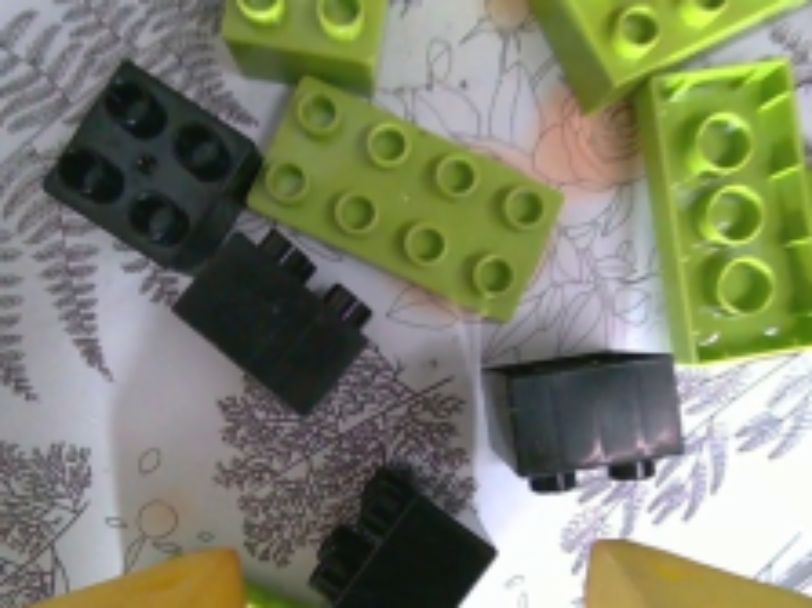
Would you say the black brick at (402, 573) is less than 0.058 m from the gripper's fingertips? yes
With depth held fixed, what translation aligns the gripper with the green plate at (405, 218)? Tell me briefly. Shift it 0.002 m left and 0.038 m up.
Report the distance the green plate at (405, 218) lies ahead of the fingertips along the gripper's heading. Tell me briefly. Approx. 0.065 m.
